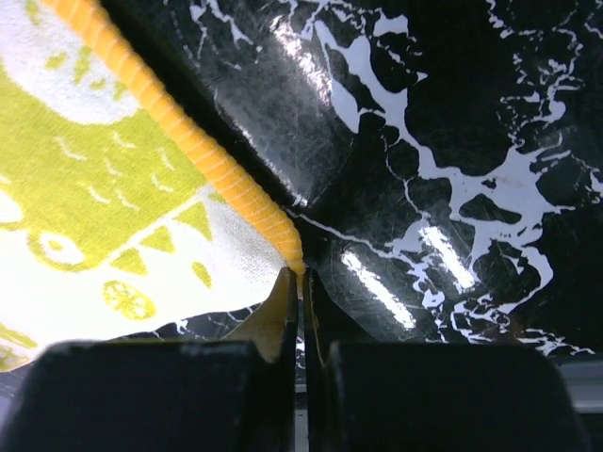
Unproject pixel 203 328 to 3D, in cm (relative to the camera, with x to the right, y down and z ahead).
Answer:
(-6.2, 6.0, 22.6)

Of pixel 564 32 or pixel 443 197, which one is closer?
pixel 564 32

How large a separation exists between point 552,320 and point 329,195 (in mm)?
100

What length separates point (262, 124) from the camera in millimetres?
113

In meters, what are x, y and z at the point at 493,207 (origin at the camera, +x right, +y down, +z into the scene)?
(0.057, -0.007, 0.112)

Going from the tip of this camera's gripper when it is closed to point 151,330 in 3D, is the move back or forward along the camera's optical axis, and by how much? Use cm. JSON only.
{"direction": "forward", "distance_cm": 9.5}

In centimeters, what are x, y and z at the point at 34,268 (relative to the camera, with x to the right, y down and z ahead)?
(-16.0, 2.3, 21.6)

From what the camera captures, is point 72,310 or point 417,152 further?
point 72,310

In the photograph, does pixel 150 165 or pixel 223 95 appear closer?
pixel 223 95

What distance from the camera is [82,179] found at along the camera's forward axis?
0.490 ft

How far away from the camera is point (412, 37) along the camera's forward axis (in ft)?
0.28

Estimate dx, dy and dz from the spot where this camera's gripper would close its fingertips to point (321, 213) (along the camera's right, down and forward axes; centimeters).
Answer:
(0.8, -2.5, -1.7)

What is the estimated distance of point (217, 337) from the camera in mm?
231

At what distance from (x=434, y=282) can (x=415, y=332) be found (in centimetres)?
3.9

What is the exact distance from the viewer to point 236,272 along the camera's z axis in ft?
0.55

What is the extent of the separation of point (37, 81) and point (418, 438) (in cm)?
14.8

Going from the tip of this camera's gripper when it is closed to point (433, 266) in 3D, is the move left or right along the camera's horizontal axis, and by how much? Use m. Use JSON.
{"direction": "right", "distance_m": 0.050}

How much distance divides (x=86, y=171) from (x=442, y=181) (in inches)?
5.24

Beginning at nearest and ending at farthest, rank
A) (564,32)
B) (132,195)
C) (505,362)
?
1. (505,362)
2. (564,32)
3. (132,195)

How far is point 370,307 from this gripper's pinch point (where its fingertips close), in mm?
39

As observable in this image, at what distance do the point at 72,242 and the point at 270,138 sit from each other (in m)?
0.13

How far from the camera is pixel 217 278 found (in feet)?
0.57

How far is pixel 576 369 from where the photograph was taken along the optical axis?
0.16 meters

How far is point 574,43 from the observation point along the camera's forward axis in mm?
78

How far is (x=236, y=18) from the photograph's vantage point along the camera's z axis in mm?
92

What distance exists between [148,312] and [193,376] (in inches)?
8.21

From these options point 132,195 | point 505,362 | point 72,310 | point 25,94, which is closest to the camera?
point 505,362
